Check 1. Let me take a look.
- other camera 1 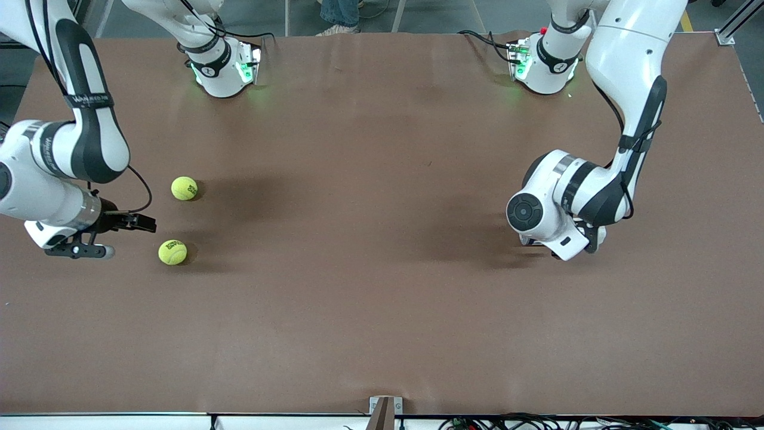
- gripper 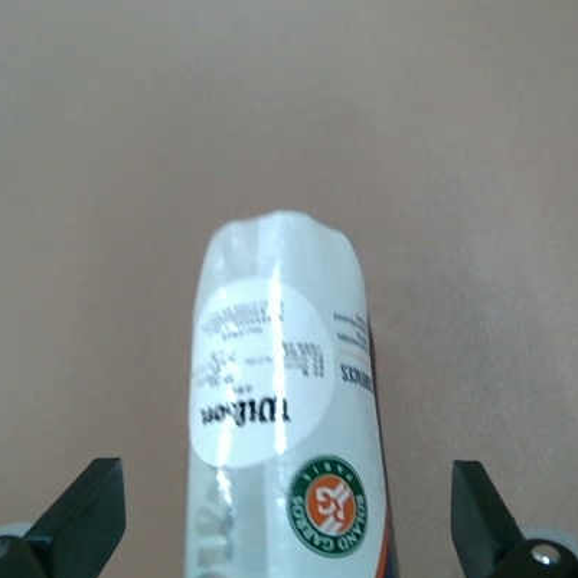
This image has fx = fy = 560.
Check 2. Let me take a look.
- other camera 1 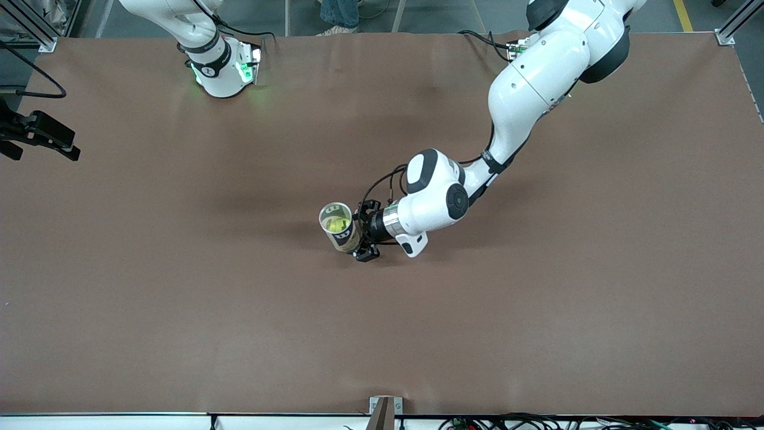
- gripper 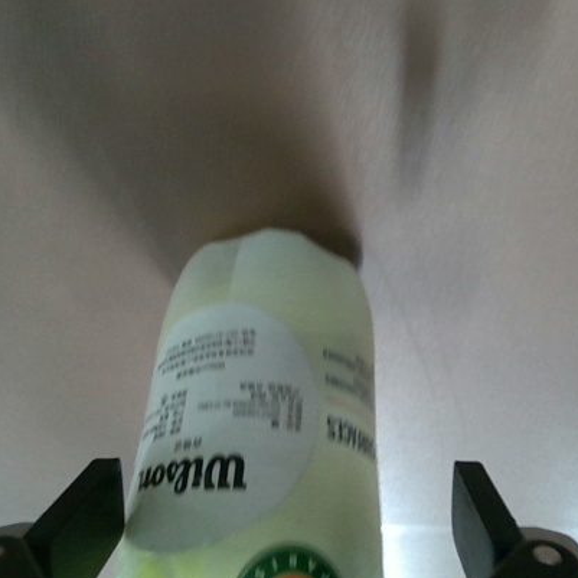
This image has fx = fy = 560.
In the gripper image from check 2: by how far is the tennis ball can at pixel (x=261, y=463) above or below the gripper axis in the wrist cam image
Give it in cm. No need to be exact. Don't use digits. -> up: two centimetres
